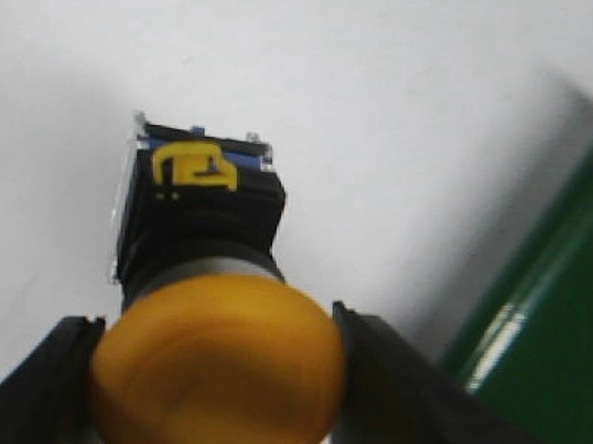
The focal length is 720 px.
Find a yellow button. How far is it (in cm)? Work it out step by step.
Position in the image: (218, 377)
Edge pixels: (91, 382), (343, 382)
Size in the image = 343 − 91 = 252 px
Real size ≈ 3.6 cm
Distance from the camera = focal length × real size ÷ size in the image = 720 × 3.6 ÷ 252 = 10.3 cm
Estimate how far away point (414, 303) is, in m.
0.317
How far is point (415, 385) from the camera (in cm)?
8.8
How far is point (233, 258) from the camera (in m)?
0.118
